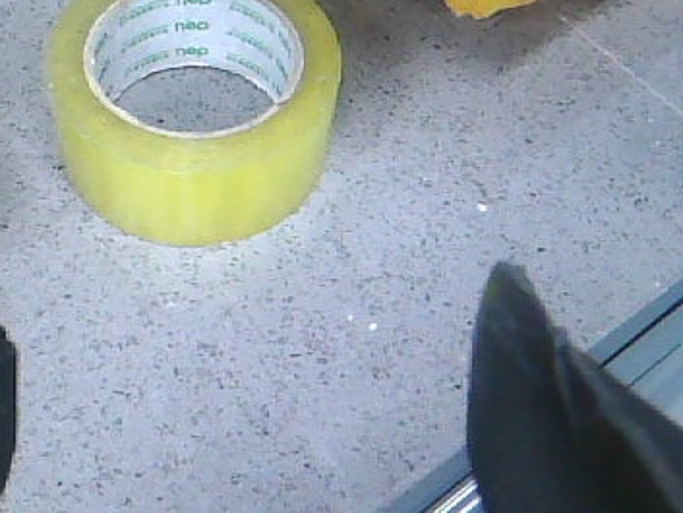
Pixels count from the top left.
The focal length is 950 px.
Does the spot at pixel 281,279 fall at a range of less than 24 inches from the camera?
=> Yes.
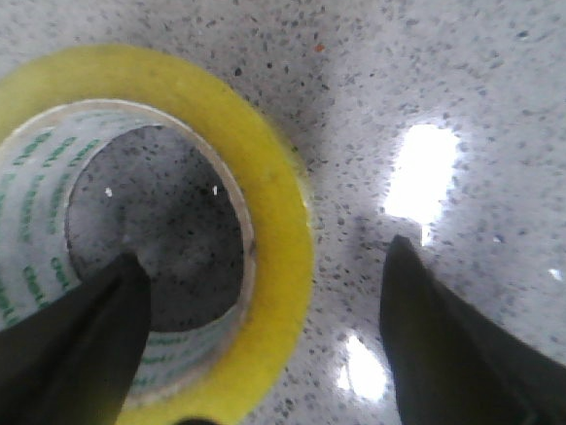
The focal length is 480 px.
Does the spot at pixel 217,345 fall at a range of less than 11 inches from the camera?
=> Yes.
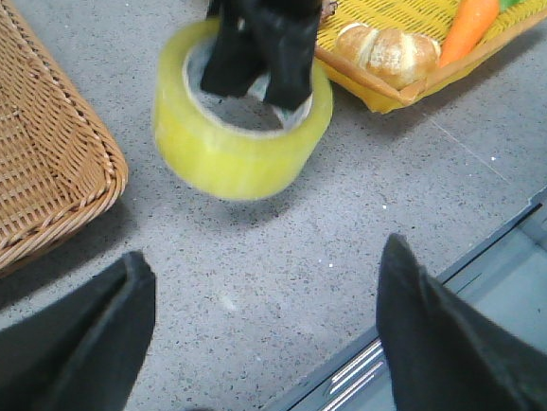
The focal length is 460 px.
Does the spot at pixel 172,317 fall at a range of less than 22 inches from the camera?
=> Yes.
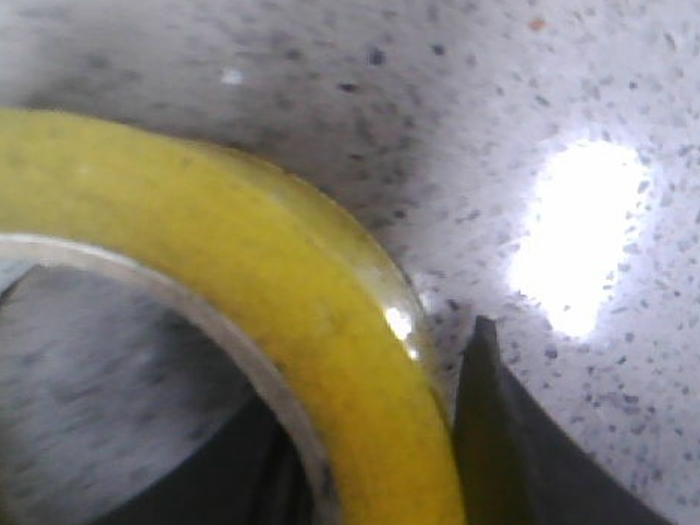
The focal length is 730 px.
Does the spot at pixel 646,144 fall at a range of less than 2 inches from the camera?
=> No.
